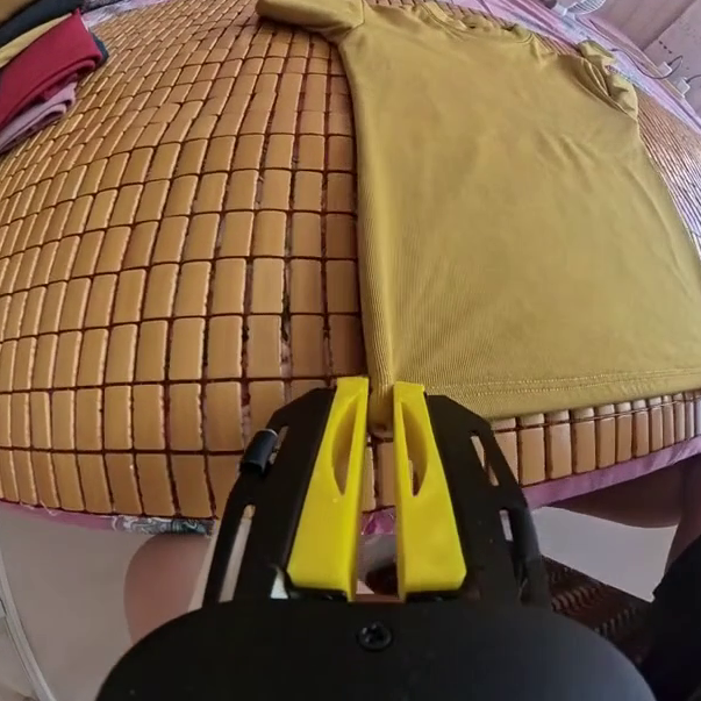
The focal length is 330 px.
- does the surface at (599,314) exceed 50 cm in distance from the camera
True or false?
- False.
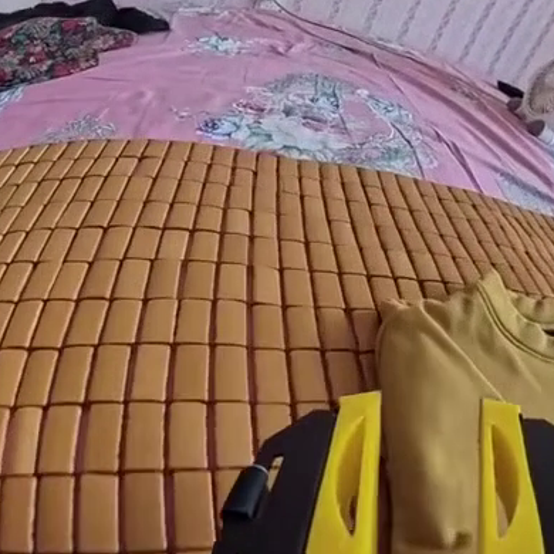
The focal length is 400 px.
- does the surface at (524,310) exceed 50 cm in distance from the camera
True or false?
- False.
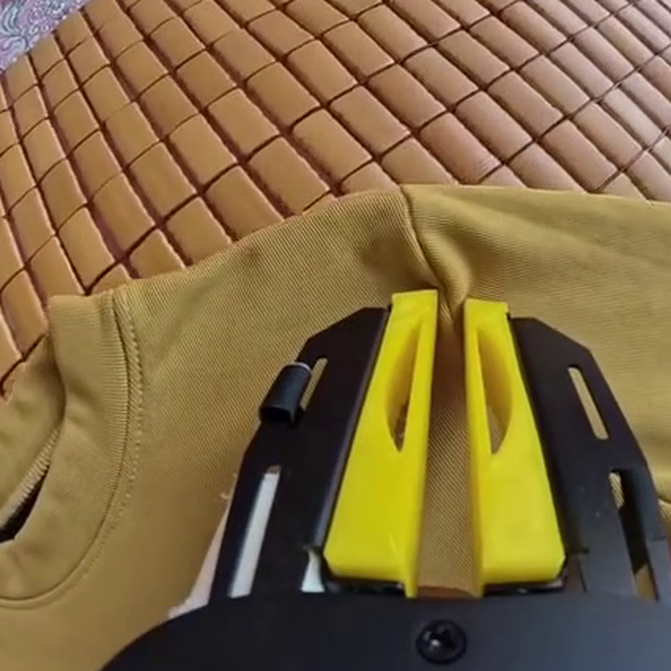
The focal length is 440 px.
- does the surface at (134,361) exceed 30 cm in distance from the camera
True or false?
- False.
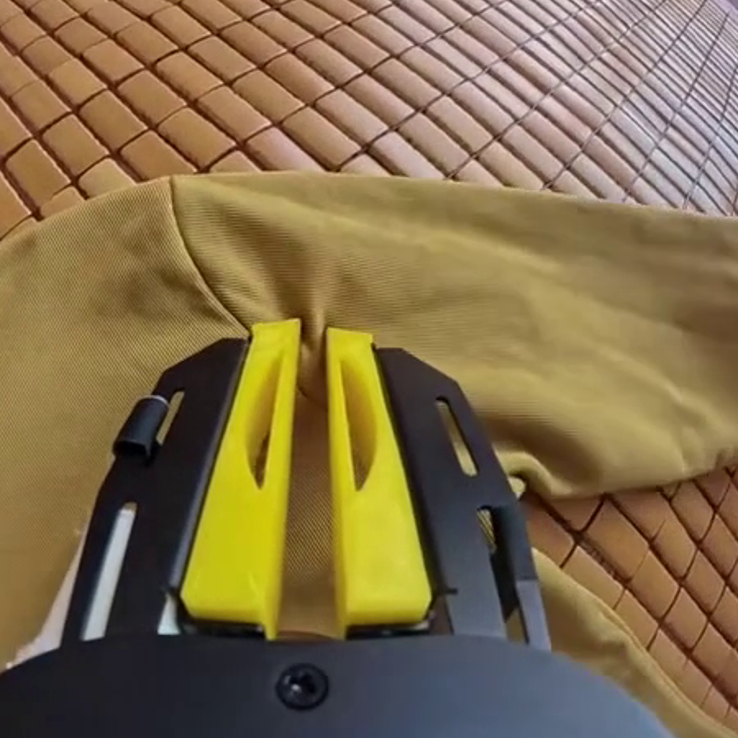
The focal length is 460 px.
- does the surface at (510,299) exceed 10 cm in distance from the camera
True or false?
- True.
